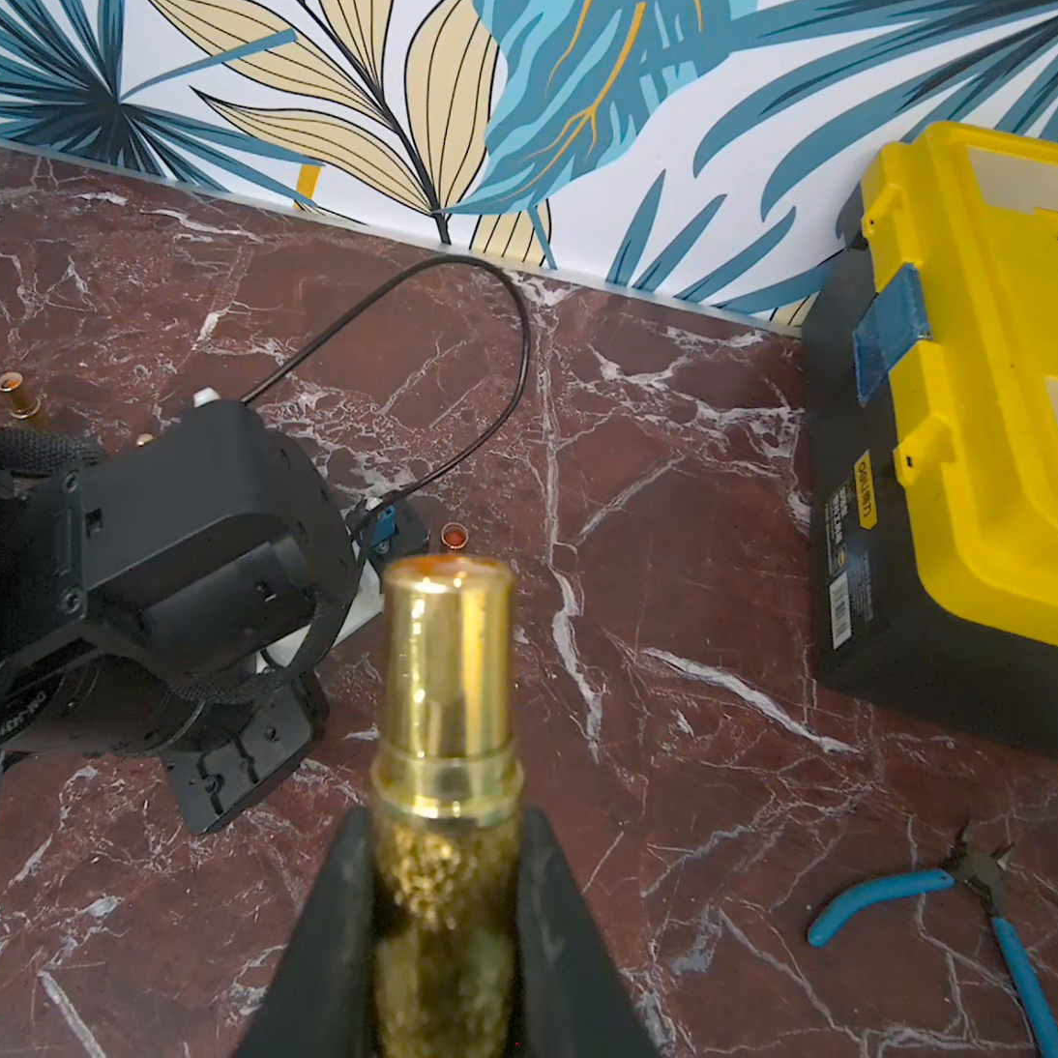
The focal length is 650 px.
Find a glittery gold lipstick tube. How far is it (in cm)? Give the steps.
Location: (450, 781)
Opposite edges: (373, 806), (518, 806)
Size in pixels = 518 - 373 = 145 px
Actual size ≈ 1.7 cm
Depth = focal length · actual size / size in pixels = 650 · 1.7 / 145 = 7.6 cm
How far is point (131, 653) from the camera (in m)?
0.183
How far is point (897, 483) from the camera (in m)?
0.363
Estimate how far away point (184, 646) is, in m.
0.190
